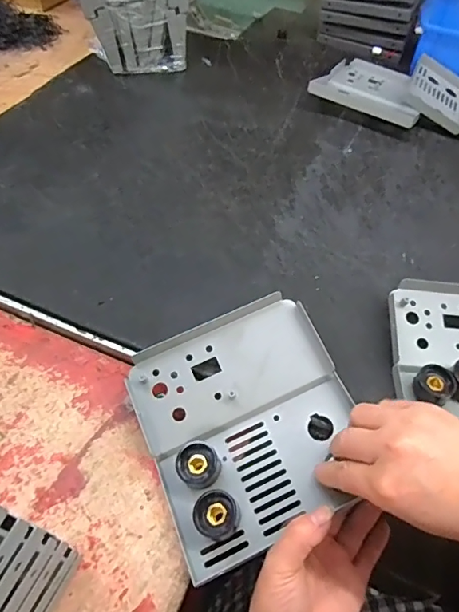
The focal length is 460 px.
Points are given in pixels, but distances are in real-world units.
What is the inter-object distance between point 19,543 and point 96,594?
0.114 meters

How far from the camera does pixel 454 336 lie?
40.8 centimetres

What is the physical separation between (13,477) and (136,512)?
0.316 feet

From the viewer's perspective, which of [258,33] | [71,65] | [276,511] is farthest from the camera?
[258,33]

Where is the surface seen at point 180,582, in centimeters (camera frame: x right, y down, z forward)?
(-3.3, 18.7, 32.3)

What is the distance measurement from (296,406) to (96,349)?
18.4 centimetres

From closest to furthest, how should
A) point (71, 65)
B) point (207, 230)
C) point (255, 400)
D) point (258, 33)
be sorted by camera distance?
point (255, 400)
point (207, 230)
point (71, 65)
point (258, 33)

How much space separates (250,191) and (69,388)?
0.299 m

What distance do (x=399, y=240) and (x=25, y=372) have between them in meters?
0.396

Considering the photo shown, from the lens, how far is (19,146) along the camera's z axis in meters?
0.579

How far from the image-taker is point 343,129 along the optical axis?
2.088ft

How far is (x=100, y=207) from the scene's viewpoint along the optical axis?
52.6 centimetres

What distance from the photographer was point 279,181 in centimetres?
56.0

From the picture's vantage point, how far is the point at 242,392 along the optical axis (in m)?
0.377

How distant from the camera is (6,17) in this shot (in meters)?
0.771

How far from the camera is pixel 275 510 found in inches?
13.25

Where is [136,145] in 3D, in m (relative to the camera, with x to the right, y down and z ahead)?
(-0.121, -0.210, 0.606)

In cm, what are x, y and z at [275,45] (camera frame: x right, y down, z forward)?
(8.2, -46.7, 80.8)

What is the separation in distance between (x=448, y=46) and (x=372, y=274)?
0.485 metres

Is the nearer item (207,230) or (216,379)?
(216,379)

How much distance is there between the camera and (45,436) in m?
0.377

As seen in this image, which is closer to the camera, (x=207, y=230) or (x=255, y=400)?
(x=255, y=400)
